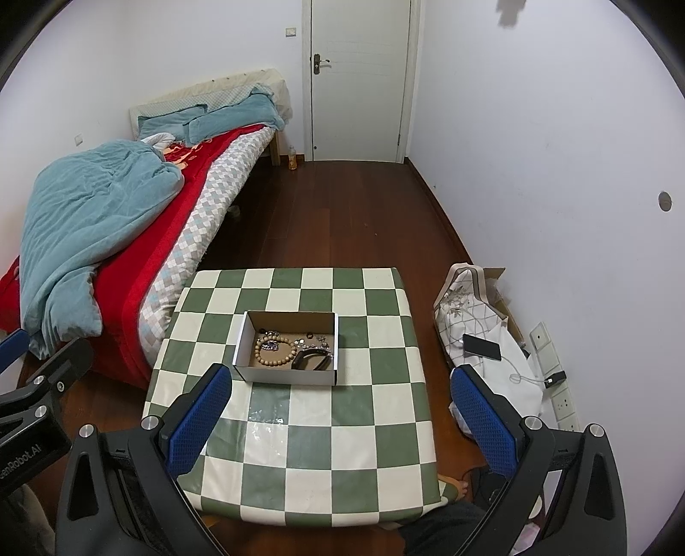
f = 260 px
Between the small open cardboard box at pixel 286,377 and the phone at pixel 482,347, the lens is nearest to the small open cardboard box.
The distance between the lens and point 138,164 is 753mm.
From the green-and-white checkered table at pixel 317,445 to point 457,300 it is 712mm.
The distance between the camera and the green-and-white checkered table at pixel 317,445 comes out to 385mm.
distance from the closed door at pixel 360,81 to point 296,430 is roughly 2308mm
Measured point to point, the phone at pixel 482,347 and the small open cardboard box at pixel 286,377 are 659mm apart.
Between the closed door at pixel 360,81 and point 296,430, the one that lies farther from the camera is the closed door at pixel 360,81.
